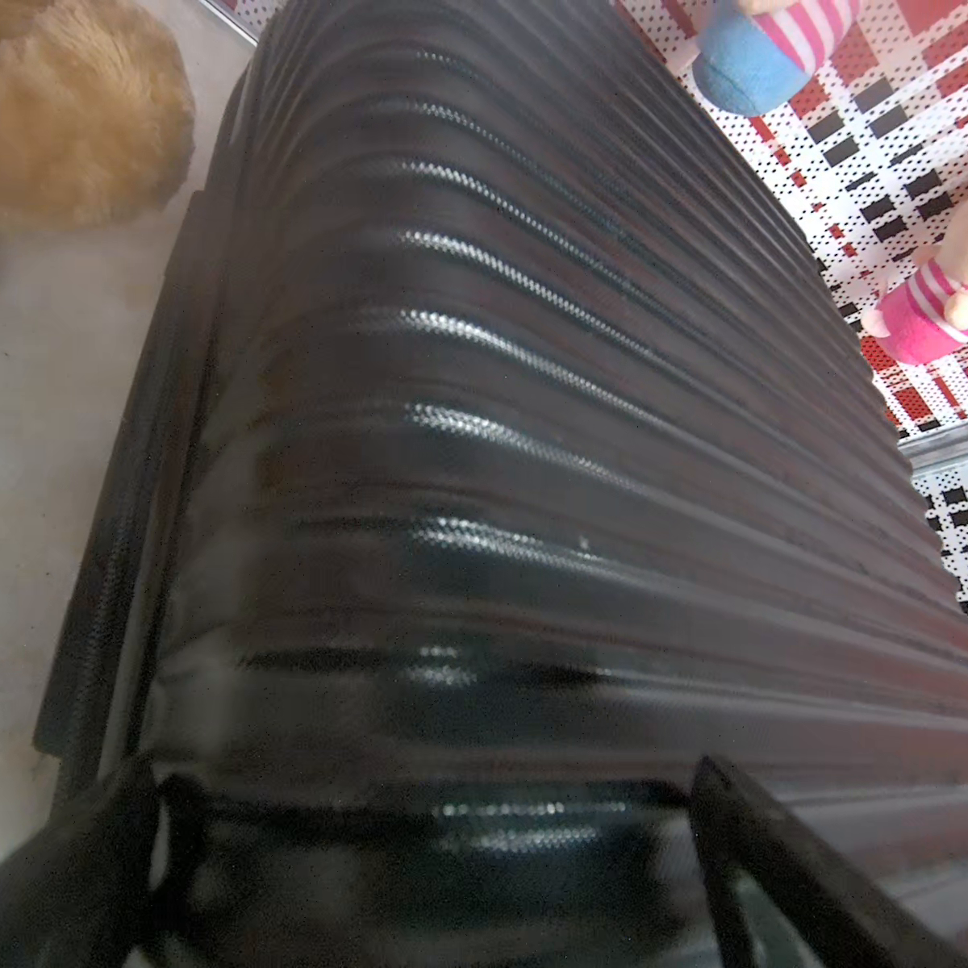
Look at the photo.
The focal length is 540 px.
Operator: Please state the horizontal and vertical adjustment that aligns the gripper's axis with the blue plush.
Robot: 8.0 inches right / 5.7 inches up.
